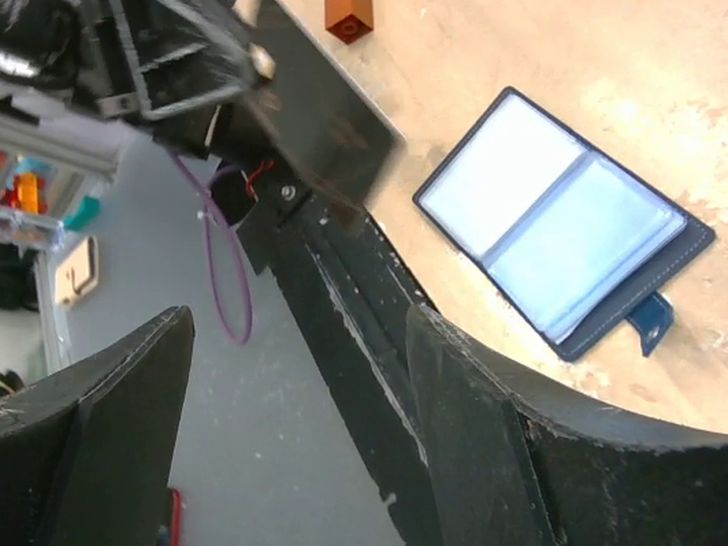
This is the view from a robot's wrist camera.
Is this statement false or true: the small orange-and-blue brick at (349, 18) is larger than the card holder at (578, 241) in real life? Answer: false
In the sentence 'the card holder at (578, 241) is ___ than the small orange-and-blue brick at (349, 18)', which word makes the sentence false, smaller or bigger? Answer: smaller
